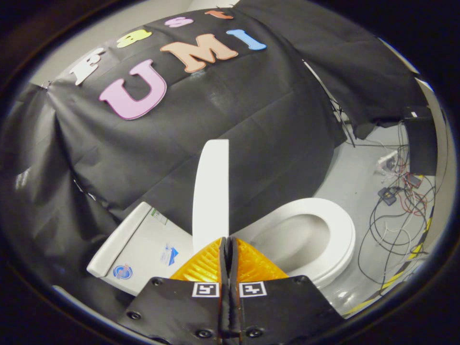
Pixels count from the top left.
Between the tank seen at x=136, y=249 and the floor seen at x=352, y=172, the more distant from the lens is the floor.
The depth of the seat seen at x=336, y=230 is 24.7 centimetres.
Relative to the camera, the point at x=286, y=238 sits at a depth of 40.3 centimetres.
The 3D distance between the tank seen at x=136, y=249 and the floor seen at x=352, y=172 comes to 113.5 centimetres.
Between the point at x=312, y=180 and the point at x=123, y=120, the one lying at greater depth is the point at x=312, y=180.
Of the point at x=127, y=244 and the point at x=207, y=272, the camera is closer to the point at x=207, y=272.
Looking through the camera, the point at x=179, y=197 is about 64.7 centimetres away.
